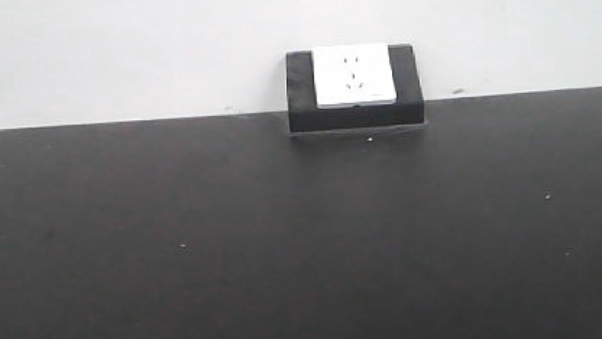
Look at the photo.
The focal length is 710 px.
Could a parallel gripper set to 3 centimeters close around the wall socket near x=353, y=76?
no

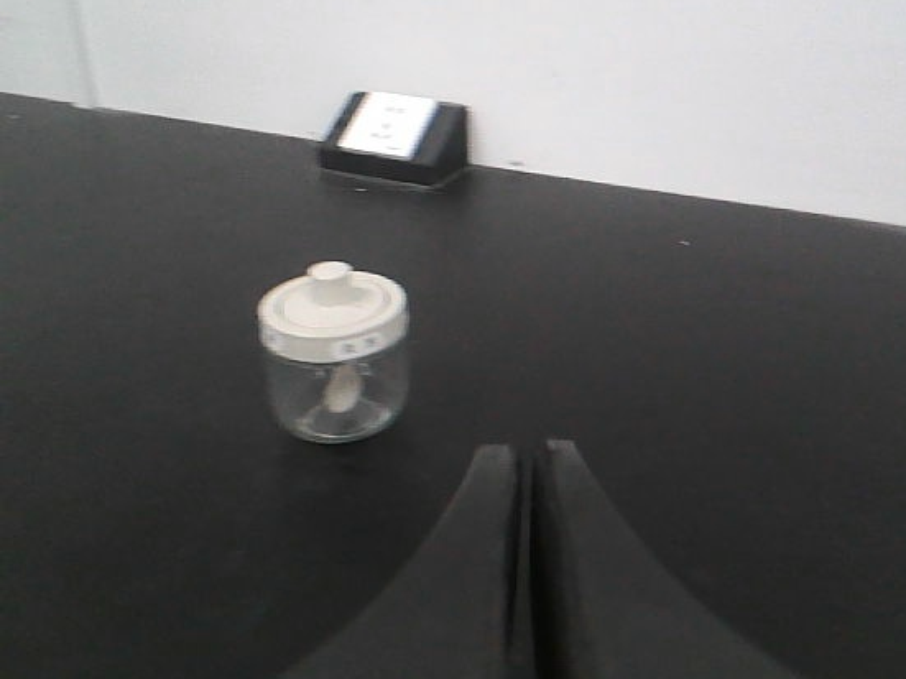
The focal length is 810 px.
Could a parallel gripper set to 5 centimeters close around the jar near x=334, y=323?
no

